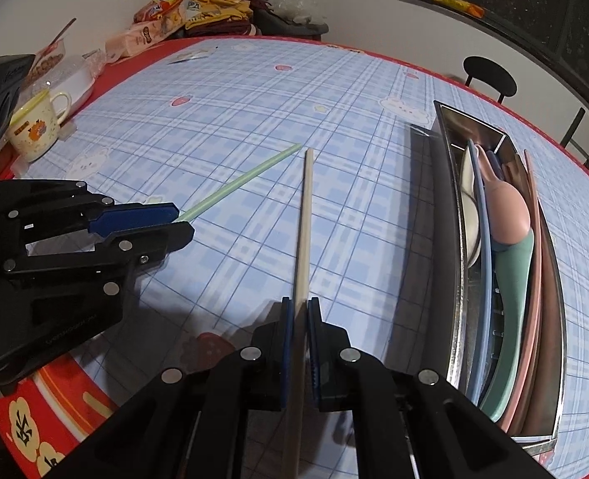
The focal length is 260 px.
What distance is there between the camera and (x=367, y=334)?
0.124 m

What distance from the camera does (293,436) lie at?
0.092 metres

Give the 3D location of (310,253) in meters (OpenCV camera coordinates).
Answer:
(0.009, 0.008, 0.150)

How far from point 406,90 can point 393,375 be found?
0.371m

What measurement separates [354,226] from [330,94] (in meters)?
0.197

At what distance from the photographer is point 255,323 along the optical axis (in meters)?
0.127

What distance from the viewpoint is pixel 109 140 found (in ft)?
0.734

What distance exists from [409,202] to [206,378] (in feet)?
0.562

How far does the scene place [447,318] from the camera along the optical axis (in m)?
0.097

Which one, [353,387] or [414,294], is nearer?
[353,387]

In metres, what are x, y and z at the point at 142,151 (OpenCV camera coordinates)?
(-0.149, -0.086, 0.207)

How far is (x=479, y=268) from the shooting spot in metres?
0.144

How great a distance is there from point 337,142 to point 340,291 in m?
0.137

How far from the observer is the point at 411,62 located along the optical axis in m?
0.885

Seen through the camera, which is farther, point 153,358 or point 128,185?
point 128,185

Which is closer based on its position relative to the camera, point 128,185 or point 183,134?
point 128,185

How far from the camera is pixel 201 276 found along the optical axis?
0.140m

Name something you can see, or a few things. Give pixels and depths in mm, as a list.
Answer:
- beige chopstick (304, 228): 157 mm
- pink-and-teal spoon (510, 220): 124 mm
- white spoon (468, 208): 148 mm
- blue utensil (483, 228): 136 mm
